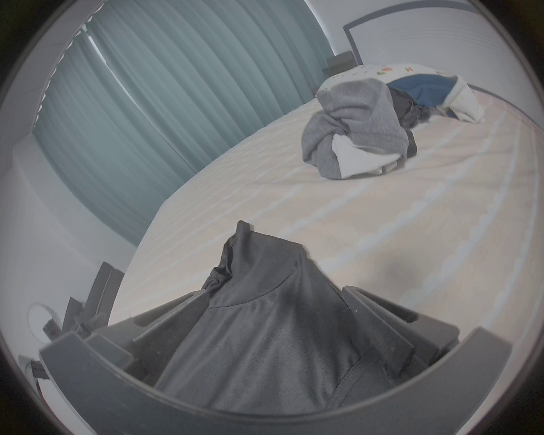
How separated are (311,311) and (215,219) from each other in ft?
1.03

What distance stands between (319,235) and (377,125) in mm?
181

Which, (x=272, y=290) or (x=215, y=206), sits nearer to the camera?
(x=272, y=290)

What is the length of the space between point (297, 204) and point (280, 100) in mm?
1292

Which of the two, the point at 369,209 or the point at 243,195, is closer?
the point at 369,209

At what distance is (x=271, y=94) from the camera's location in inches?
40.28

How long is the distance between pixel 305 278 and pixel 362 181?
168mm

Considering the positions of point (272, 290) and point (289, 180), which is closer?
point (272, 290)

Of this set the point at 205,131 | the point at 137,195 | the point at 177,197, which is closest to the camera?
the point at 177,197

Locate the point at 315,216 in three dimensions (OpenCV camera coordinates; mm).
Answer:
(64, -1, 210)

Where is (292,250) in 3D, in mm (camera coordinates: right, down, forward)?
(27, 42, 184)

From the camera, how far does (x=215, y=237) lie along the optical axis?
311mm

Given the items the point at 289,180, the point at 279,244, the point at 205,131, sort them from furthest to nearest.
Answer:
the point at 205,131 > the point at 289,180 > the point at 279,244

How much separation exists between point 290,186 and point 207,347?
29.9 cm

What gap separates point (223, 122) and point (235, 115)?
0.12 meters

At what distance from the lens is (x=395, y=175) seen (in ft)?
0.58

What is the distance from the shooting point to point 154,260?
1.430 feet

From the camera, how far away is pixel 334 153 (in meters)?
0.23

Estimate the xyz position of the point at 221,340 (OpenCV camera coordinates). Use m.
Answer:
(-0.064, 0.155, 0.147)

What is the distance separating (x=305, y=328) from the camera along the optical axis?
11.8cm

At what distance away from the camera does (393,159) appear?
0.17 meters

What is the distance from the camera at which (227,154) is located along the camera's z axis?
887mm

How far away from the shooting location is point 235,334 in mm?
146
